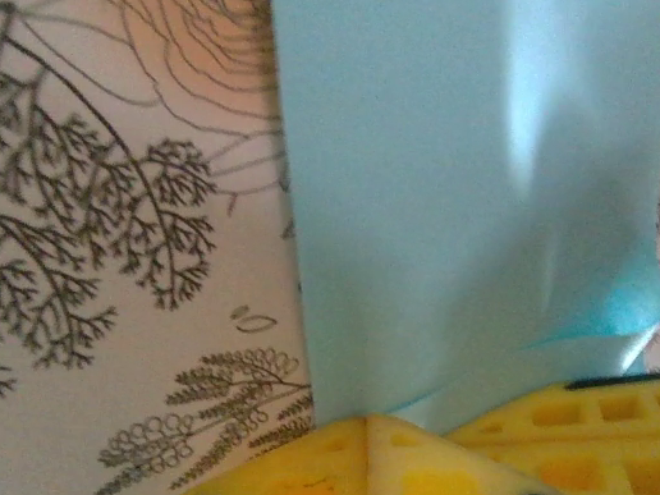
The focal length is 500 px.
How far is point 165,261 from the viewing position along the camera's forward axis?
0.229 feet

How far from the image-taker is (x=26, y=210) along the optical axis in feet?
0.201

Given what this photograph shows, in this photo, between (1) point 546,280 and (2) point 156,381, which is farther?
(1) point 546,280

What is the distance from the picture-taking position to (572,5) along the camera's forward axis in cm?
9.2

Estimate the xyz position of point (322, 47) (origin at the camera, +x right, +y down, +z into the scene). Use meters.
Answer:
(-0.001, -0.029, 0.073)

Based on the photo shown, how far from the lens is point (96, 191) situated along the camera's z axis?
64 millimetres

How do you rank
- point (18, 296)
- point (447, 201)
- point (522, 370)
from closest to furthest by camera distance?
point (18, 296) → point (447, 201) → point (522, 370)

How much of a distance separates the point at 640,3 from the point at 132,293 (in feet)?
0.369

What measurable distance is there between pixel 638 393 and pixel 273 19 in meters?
0.099

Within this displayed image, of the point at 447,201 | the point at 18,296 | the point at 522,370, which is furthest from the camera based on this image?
the point at 522,370

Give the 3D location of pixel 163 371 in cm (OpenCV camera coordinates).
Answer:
(-2.4, 1.8, 7.3)

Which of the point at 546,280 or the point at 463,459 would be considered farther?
the point at 546,280

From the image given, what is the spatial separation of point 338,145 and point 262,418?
1.83 inches

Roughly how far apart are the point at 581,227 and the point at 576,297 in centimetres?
1.7

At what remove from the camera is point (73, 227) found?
0.064m

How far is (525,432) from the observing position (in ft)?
0.317

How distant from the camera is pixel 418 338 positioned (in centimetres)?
9.2

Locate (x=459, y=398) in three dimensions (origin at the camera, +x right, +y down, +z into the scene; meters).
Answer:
(0.027, 0.032, 0.102)

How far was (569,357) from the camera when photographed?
11.3cm

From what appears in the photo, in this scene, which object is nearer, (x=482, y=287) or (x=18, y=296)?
(x=18, y=296)

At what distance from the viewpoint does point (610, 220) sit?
4.41 inches

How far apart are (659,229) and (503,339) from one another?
0.057 meters
